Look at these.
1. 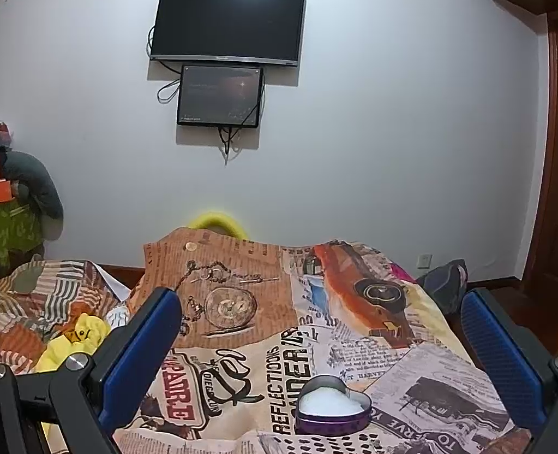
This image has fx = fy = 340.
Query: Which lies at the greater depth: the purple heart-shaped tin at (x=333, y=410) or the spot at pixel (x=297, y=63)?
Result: The spot at pixel (x=297, y=63) is the more distant one.
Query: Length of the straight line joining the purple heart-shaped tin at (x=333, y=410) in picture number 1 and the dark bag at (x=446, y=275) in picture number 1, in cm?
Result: Around 151 cm.
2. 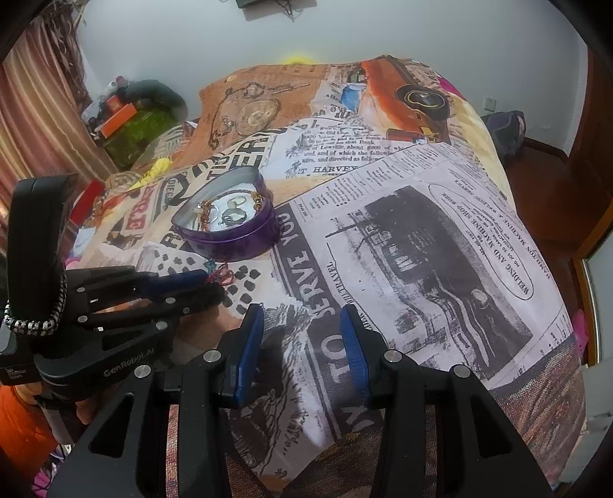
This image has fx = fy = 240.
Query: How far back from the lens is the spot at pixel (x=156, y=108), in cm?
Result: Close to 123 cm.
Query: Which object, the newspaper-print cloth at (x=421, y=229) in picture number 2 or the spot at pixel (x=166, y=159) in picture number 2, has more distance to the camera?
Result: That's the spot at pixel (x=166, y=159) in picture number 2.
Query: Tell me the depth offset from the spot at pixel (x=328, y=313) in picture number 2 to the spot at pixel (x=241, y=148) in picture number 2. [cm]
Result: Around 16 cm deeper.
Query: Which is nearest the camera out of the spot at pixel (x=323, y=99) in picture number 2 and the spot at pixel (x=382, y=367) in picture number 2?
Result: Closer: the spot at pixel (x=382, y=367) in picture number 2
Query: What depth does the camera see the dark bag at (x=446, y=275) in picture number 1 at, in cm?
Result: The camera is 165 cm from the dark bag at (x=446, y=275) in picture number 1.
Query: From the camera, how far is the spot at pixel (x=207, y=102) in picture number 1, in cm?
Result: I'd estimate 145 cm.
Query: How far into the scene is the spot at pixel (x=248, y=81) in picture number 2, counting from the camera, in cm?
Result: 54 cm.
